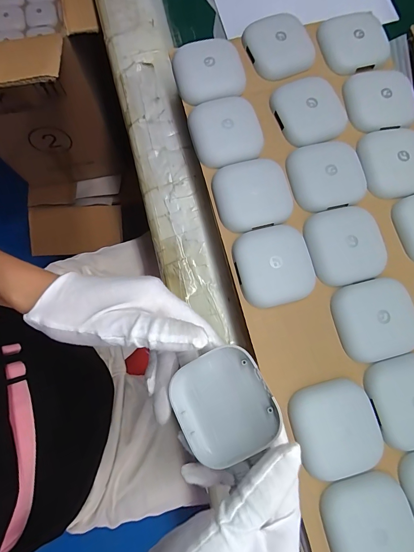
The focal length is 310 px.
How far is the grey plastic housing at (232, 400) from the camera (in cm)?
21.0
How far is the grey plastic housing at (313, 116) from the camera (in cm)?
29.0
